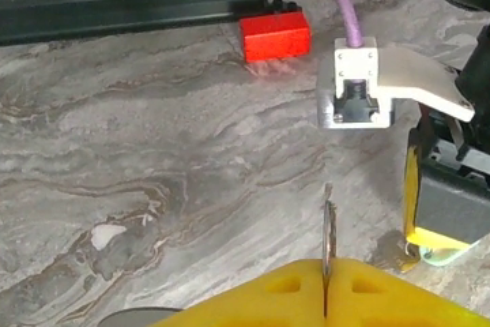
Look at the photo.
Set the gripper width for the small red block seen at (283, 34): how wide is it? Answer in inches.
Around 1.6 in
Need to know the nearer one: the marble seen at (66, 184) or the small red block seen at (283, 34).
The marble
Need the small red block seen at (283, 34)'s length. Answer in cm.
Around 6.1 cm
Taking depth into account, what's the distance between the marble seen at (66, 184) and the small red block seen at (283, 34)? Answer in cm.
Around 21.4 cm
